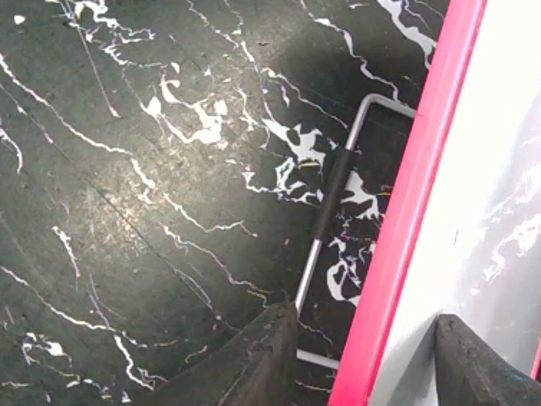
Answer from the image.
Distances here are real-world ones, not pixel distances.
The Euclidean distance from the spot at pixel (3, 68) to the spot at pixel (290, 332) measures 25.1 centimetres.
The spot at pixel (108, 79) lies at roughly 33.6 centimetres from the camera.
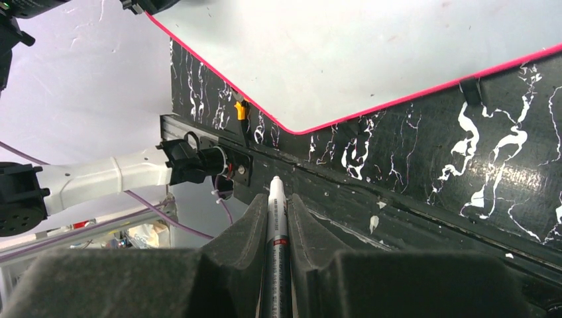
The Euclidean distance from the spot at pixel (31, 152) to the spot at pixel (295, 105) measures 64.9 centimetres.
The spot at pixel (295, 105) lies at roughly 42.6 centimetres from the camera.
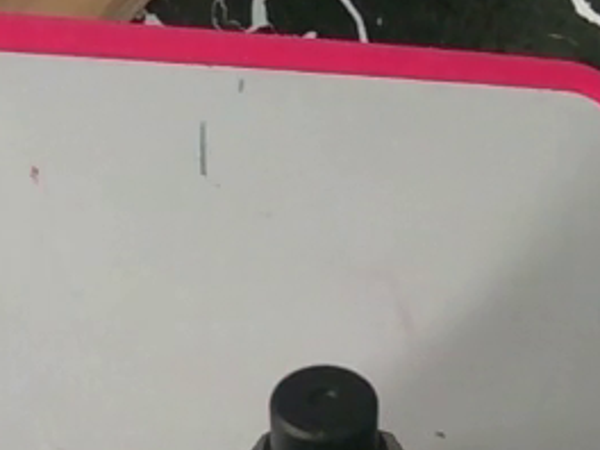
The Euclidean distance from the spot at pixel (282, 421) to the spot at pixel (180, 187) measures 7.8 centimetres.
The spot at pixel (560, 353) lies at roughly 18.6 centimetres from the camera.
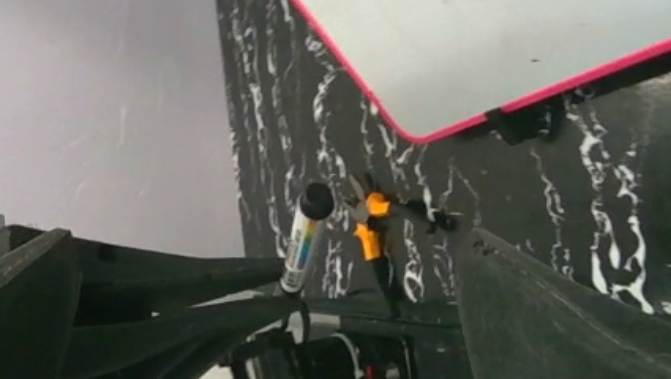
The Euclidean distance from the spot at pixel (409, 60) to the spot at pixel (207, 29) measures 57.4 centimetres.
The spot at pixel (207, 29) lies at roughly 100.5 centimetres from the camera.
